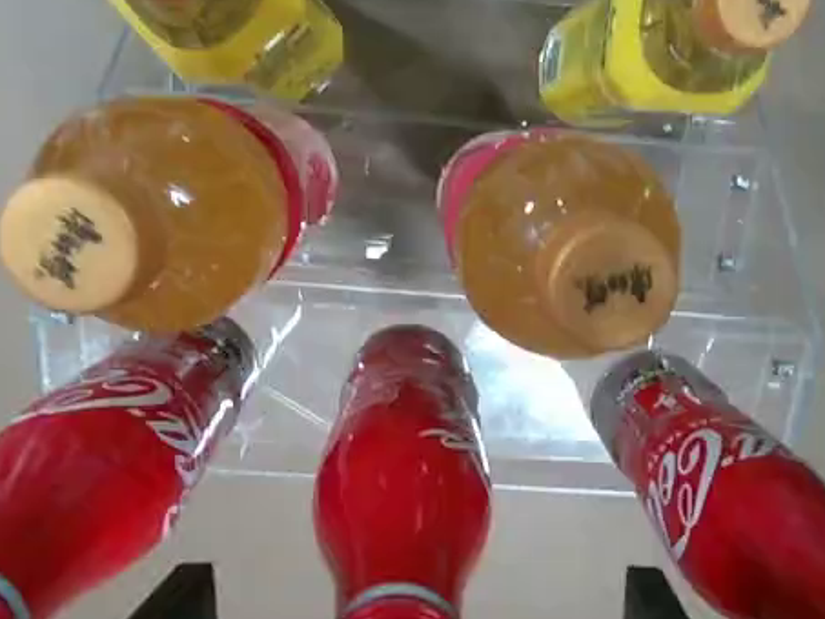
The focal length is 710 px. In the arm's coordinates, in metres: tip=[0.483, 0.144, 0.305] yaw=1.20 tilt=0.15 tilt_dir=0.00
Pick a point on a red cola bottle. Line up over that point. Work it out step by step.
Red cola bottle: pixel (756, 530)
Spot straight below the gripper: (424, 577)
Error right in the image ≈ 0.089 m
Error up in the image ≈ -0.007 m (measured in the arm's xy plane; from this camera angle, the point appears above the landing spot)
Image right, in the arm's axes = (cos(yaw), sin(yaw)) = (cos(1.20), sin(1.20)) = (0.362, 0.932)
Image up, in the arm's axes = (-sin(yaw), cos(yaw)) = (-0.932, 0.362)
Move = error right · image right + error up · image up = 0.089 · (0.362, 0.932) + (-0.007) · (-0.932, 0.362) = (0.039, 0.080) m
Goal = tip + move = (0.483, 0.144) + (0.039, 0.080) = (0.522, 0.224) m
Distance to move = √(0.039² + 0.080²) = 0.089 m
Already lined up (within 0.02 m)? 0.089 ≥ 0.02, so no
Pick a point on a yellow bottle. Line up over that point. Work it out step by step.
Yellow bottle: pixel (683, 30)
Spot straight below the gripper: (424, 577)
Error right in the image ≈ 0.087 m
Error up in the image ≈ 0.130 m
Image right, in the arm's axes = (cos(yaw), sin(yaw)) = (cos(1.20), sin(1.20)) = (0.362, 0.932)
Image up, in the arm's axes = (-sin(yaw), cos(yaw)) = (-0.932, 0.362)
Move = error right · image right + error up · image up = 0.087 · (0.362, 0.932) + 0.130 · (-0.932, 0.362) = (-0.090, 0.128) m
Goal = tip + move = (0.483, 0.144) + (-0.090, 0.128) = (0.393, 0.272) m
Distance to move = √((-0.090)² + 0.128²) = 0.156 m
Already lined up (within 0.02 m)? 0.156 ≥ 0.02, so no
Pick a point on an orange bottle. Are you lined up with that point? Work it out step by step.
Orange bottle: pixel (561, 233)
Spot straight below the gripper: (424, 577)
Error right in the image ≈ 0.032 m
Error up in the image ≈ 0.073 m
Image right, in the arm's axes = (cos(yaw), sin(yaw)) = (cos(1.20), sin(1.20)) = (0.362, 0.932)
Image up, in the arm's axes = (-sin(yaw), cos(yaw)) = (-0.932, 0.362)
Move = error right · image right + error up · image up = 0.032 · (0.362, 0.932) + 0.073 · (-0.932, 0.362) = (-0.056, 0.056) m
Goal = tip + move = (0.483, 0.144) + (-0.056, 0.056) = (0.427, 0.200) m
Distance to move = √((-0.056)² + 0.056²) = 0.079 m
Lined up (within 0.02 m)? 0.079 ≥ 0.02, so no
